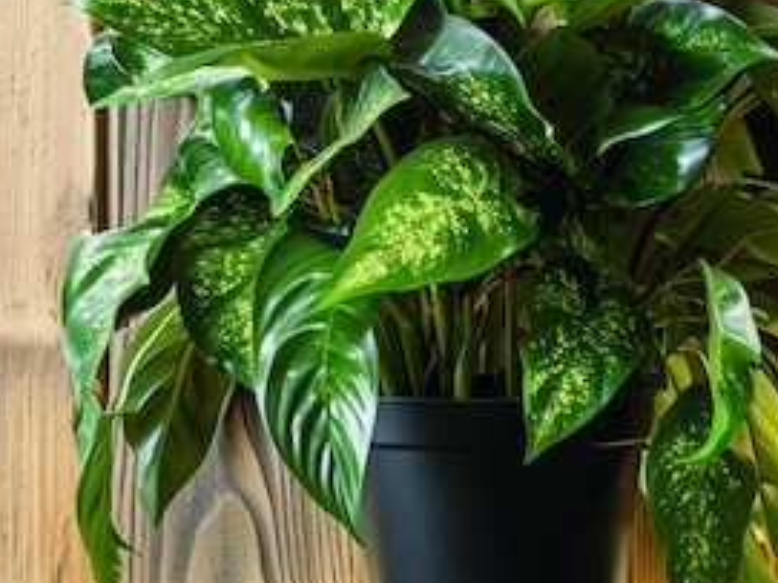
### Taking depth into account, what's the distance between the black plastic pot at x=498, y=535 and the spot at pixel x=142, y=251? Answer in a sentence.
The estimated distance from the spot at pixel x=142, y=251 to the black plastic pot at x=498, y=535 is 23 centimeters.

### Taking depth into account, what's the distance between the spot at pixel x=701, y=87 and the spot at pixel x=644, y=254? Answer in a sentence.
The estimated distance from the spot at pixel x=644, y=254 to the spot at pixel x=701, y=87 is 13 centimeters.

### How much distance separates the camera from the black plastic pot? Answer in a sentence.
Seen from the camera, the black plastic pot lies at a depth of 143 centimeters.

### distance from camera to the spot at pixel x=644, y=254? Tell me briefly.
The depth of the spot at pixel x=644, y=254 is 149 centimeters.

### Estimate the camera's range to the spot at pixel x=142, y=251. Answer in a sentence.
Looking through the camera, the spot at pixel x=142, y=251 is about 140 centimeters away.

